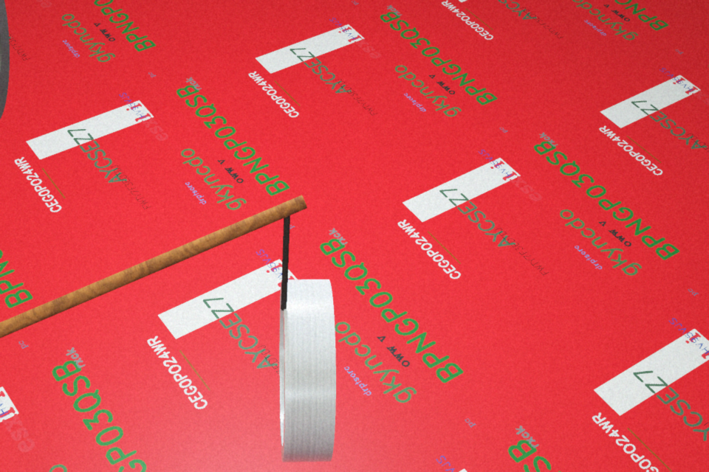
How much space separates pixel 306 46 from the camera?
116.0 cm

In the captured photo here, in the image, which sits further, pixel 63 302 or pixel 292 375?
pixel 292 375

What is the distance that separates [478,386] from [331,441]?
33.6cm

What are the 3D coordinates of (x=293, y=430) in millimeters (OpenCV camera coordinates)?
(-29, 93, 549)

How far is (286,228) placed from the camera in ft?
1.693

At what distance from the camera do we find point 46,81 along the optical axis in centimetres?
109.4

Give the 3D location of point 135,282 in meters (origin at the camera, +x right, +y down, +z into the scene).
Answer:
(-0.176, 0.038, 0.924)

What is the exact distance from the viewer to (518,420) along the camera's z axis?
855mm

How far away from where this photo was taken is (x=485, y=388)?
2.867 feet

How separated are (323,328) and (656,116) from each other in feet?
2.184

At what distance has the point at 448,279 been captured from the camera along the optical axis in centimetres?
94.9

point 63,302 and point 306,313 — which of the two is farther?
point 306,313

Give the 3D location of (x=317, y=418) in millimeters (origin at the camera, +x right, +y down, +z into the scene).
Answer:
(-17, 87, 547)

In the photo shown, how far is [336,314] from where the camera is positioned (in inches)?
36.03

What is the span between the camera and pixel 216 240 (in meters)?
0.503

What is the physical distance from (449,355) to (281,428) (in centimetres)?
30.8

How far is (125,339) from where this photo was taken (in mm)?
883

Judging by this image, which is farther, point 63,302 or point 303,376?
point 303,376

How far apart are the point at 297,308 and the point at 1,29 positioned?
191 millimetres

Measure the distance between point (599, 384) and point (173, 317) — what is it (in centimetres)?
33.3

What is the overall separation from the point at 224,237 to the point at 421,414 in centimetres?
38.8
